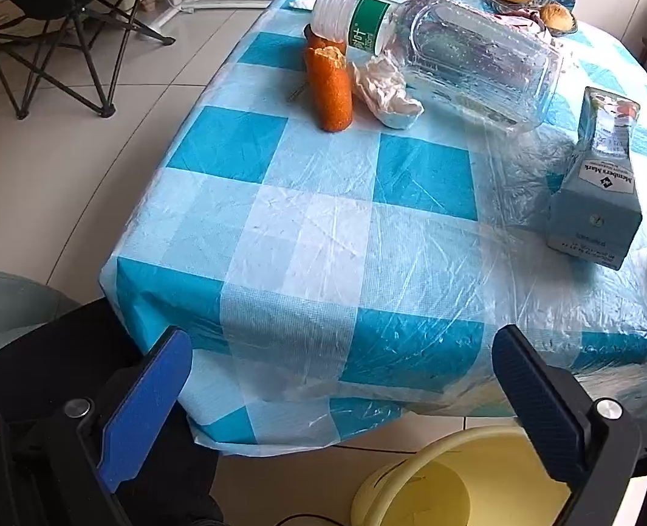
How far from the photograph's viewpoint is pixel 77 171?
2.464 ft

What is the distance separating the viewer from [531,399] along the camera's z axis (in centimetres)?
8.1

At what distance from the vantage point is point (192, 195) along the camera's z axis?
17.5 centimetres

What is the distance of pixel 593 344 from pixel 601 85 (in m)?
0.306

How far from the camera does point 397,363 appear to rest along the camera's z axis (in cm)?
15.5

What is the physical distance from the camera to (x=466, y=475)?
0.423 m

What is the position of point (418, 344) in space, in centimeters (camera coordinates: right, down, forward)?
(3.8, 3.4, 14.7)

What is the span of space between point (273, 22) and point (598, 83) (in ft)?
1.107

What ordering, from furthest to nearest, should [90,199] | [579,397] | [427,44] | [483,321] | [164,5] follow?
[164,5], [90,199], [427,44], [483,321], [579,397]

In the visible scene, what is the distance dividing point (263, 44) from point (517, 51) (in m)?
0.191

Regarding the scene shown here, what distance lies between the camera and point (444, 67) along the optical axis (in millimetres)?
185

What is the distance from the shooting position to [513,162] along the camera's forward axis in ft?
0.665

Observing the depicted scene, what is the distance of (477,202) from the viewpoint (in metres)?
0.183

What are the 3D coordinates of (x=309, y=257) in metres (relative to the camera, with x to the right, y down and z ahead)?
(-0.006, -0.002, 0.161)

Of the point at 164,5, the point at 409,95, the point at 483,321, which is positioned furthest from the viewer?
the point at 164,5

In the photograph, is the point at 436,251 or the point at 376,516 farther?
the point at 376,516

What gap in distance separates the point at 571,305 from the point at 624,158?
0.269ft

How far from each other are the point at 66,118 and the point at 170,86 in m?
0.339

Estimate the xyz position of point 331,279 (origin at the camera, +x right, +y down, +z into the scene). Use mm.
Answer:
(3, 7, 155)

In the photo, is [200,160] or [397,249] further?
[200,160]

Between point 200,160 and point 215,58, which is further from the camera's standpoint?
point 215,58

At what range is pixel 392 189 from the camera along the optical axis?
0.184m

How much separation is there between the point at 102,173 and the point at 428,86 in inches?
31.68
